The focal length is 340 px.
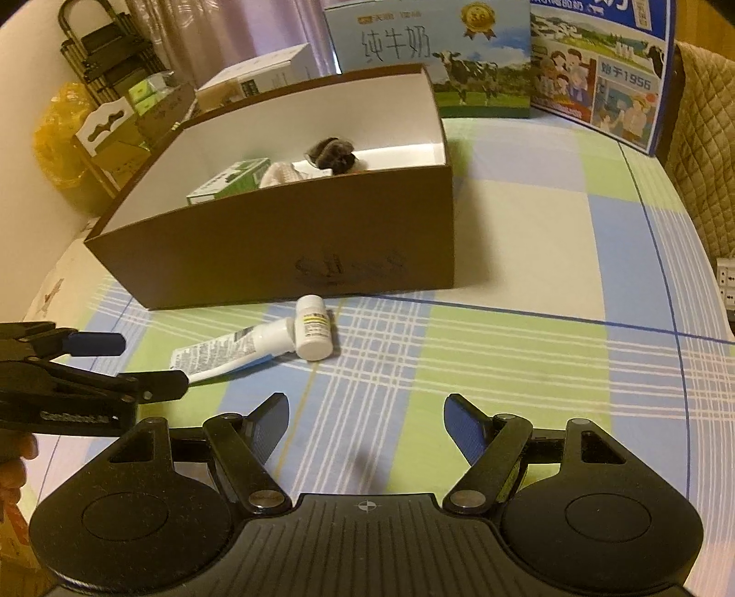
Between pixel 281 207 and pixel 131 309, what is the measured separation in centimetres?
28.3

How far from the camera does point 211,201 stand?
21.3cm

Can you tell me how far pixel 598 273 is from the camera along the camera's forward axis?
0.255 metres

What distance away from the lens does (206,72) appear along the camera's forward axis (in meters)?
1.285

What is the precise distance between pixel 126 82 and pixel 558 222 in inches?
79.19

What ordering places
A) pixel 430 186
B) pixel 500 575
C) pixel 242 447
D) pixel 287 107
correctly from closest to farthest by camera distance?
pixel 500 575
pixel 242 447
pixel 430 186
pixel 287 107

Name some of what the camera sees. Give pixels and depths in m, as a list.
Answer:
- box (276, 257): 0.261 m
- tube (234, 349): 0.268 m

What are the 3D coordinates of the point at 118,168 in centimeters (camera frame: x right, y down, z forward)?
(-92.5, -56.2, 94.7)

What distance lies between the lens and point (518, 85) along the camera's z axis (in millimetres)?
373

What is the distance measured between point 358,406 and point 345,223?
0.419 ft

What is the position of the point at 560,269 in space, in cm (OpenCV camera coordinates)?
(17.1, -4.3, 26.6)

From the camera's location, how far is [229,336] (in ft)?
0.934

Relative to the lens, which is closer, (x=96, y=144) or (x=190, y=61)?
(x=96, y=144)

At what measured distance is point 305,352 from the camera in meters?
0.255

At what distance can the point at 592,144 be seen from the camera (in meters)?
0.360

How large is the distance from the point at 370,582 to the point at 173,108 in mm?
1444

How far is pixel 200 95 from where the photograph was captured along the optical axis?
0.438 metres

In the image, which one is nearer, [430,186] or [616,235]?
[430,186]
